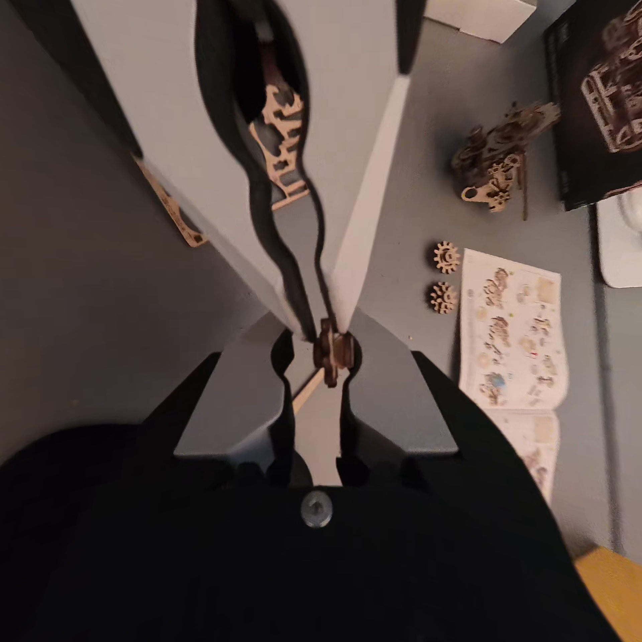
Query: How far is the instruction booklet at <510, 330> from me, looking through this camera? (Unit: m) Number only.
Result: 0.272
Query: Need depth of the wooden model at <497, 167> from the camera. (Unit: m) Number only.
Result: 0.221
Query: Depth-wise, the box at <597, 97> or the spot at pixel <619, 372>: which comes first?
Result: box at <597, 97>
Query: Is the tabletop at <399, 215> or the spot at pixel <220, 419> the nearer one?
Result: spot at pixel <220, 419>
